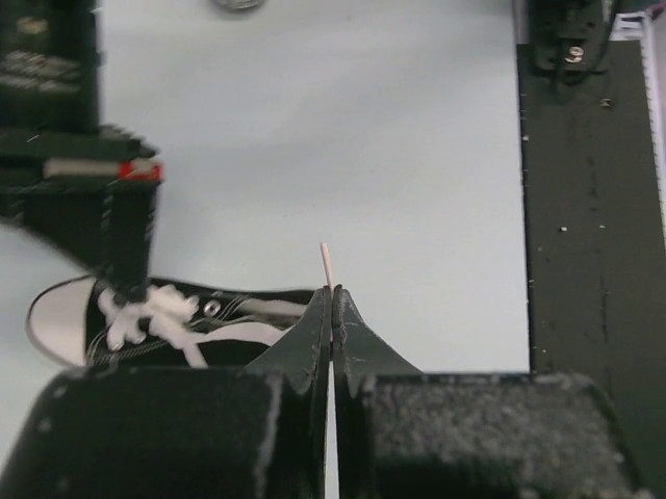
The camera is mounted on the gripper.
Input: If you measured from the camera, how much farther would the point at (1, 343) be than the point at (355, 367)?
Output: 26 cm
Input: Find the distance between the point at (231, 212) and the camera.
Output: 36 cm
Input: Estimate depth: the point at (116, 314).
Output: 30 cm
